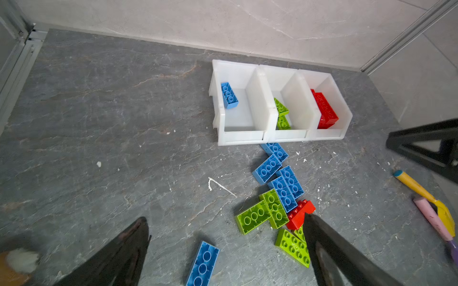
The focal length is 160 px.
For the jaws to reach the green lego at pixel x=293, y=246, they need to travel 4.9 inches right, 8.8 inches down and 4.7 inches forward.
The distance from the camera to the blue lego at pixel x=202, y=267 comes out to 10.0 inches.
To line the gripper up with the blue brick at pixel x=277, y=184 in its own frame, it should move 4.3 inches right and 6.0 inches down.
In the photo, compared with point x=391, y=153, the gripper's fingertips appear lower.
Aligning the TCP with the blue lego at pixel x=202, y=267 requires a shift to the left.
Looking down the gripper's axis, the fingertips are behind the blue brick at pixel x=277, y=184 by 7.9 inches.
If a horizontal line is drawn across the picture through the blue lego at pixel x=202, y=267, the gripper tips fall above it.
